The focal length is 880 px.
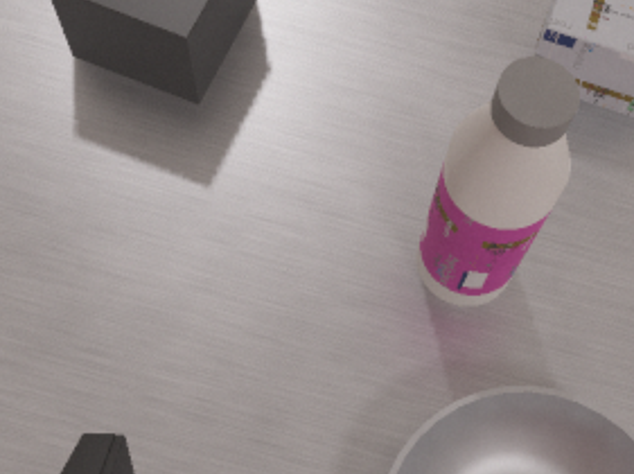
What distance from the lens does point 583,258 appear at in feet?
1.470

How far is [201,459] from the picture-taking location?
400 millimetres

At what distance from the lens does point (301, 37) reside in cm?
50.2

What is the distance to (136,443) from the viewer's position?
40.3 centimetres

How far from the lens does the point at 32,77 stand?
485 millimetres

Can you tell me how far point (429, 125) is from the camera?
0.480 m

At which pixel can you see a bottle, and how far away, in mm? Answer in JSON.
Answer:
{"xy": [499, 183], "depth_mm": 334}
